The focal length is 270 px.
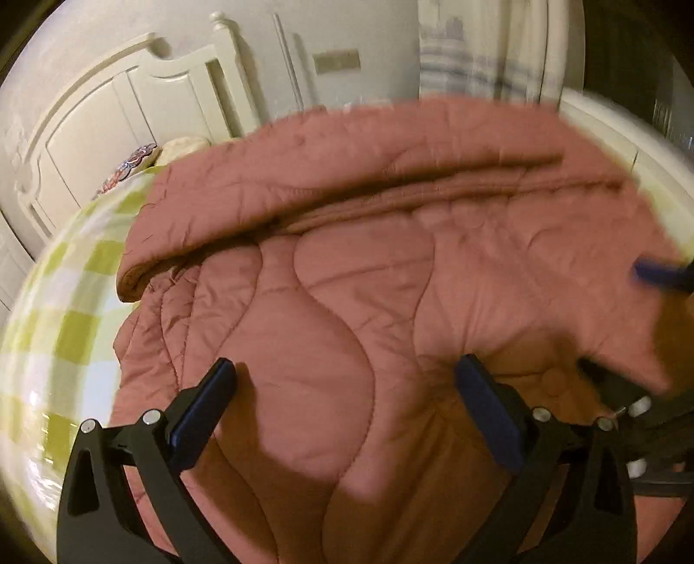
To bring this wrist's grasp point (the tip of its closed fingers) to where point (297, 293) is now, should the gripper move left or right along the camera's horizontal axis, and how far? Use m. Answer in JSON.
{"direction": "left", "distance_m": 0.023}

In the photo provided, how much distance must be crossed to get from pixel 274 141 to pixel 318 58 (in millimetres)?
982

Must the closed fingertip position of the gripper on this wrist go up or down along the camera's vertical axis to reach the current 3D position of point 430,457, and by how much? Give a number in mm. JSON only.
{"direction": "down", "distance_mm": 30}

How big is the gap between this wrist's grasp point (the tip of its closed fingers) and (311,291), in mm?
36

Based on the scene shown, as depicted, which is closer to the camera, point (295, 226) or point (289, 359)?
point (289, 359)

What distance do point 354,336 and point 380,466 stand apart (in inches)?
2.21

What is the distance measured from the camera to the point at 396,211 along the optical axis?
0.534 feet

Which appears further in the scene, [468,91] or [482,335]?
[468,91]

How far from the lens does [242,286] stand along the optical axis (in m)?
0.140

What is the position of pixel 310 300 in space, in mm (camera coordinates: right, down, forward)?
(-17, 7, 130)

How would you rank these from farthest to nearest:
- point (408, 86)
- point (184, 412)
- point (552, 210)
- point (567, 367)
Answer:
point (408, 86)
point (552, 210)
point (567, 367)
point (184, 412)

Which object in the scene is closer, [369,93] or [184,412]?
[184,412]

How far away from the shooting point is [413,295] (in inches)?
4.94

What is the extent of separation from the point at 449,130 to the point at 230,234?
163 millimetres

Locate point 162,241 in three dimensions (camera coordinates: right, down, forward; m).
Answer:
(-0.124, -0.030, 0.149)

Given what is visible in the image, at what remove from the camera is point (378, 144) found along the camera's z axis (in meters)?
0.146

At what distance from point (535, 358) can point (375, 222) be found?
0.381 feet

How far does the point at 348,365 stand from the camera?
0.347ft

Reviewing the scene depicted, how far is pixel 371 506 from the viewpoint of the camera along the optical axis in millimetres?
71

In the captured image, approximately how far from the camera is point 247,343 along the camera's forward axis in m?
0.117

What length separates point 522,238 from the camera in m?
0.134

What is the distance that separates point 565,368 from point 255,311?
156 millimetres

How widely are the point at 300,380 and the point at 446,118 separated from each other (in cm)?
20.0

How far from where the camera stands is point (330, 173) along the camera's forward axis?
0.146 metres

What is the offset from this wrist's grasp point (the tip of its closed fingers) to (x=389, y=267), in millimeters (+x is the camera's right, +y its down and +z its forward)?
(23, -44, 5)

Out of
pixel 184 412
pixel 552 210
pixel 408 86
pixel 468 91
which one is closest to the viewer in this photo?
pixel 184 412

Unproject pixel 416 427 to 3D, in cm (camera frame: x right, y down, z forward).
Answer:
(2.7, 5.4, 8.9)
